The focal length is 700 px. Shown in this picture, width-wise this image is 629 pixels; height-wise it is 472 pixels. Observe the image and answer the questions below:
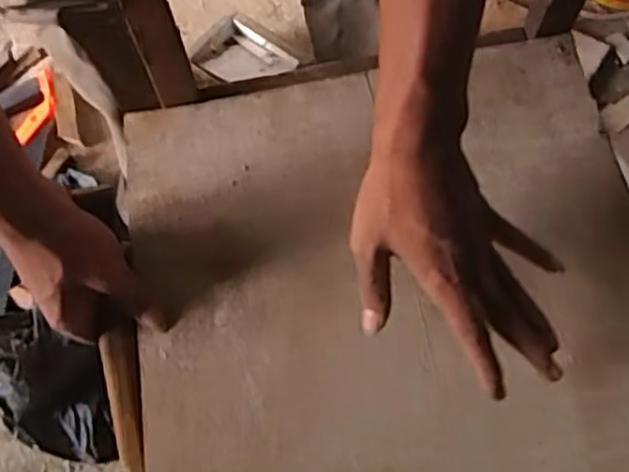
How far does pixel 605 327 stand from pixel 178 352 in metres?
0.301

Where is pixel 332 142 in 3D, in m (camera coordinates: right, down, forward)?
(0.015, -0.075, 0.547)

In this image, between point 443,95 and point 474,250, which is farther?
point 474,250

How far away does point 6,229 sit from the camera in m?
0.417

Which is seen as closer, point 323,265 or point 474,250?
point 474,250

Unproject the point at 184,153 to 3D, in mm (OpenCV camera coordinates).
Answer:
(-101, -67, 549)

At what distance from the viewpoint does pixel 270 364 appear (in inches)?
19.44

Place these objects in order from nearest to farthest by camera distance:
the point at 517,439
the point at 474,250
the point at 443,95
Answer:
the point at 443,95 < the point at 474,250 < the point at 517,439

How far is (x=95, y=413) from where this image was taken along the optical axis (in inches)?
34.57

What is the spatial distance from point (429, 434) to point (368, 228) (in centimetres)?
15.0

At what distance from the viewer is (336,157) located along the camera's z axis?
1.780 feet

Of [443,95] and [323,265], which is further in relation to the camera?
[323,265]

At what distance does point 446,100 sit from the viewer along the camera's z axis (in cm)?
38.3

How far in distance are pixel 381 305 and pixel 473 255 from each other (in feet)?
0.223

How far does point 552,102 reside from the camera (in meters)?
0.543

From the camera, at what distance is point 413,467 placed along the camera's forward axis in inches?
18.36

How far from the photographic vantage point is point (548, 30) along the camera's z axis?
556 millimetres

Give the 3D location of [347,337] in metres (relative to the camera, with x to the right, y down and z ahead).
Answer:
(0.024, 0.069, 0.496)

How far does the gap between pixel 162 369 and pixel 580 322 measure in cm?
29.4

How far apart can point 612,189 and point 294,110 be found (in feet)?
0.824

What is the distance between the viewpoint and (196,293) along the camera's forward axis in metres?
0.513

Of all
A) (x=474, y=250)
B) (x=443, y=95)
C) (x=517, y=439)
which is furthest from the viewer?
(x=517, y=439)

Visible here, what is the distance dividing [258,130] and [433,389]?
235mm
